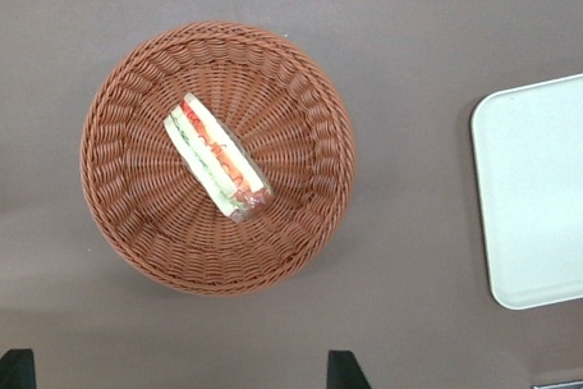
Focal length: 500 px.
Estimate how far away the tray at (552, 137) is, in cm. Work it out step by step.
Actual span ≈ 26.4 cm
Opposite edges: (547, 82), (573, 298)
Apparent span = sqrt((573 - 547)^2 + (298 - 82)^2) = 218 px
Depth = focal length * actual span / apparent span = 500 * 26.4 / 218 = 60.6 cm
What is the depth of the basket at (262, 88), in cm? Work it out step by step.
Actual span ≈ 29.0 cm
Opposite edges: (121, 63), (313, 255)
Apparent span = sqrt((313 - 121)^2 + (255 - 63)^2) = 272 px
Depth = focal length * actual span / apparent span = 500 * 29.0 / 272 = 53.3 cm
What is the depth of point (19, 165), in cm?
59.3
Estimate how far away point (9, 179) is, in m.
0.597
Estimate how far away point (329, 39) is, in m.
0.553
